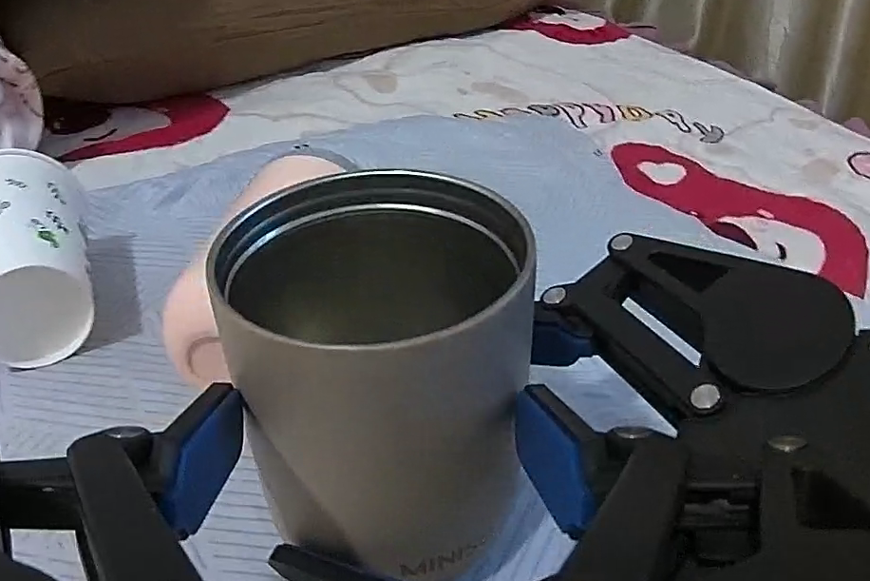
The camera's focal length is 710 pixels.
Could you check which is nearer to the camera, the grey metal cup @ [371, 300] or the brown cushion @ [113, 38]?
grey metal cup
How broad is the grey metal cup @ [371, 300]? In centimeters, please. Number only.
6.1
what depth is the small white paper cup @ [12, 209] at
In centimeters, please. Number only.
26.5
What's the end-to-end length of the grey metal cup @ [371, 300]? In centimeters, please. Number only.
9.5
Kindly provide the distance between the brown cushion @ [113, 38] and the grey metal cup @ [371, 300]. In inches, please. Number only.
16.2
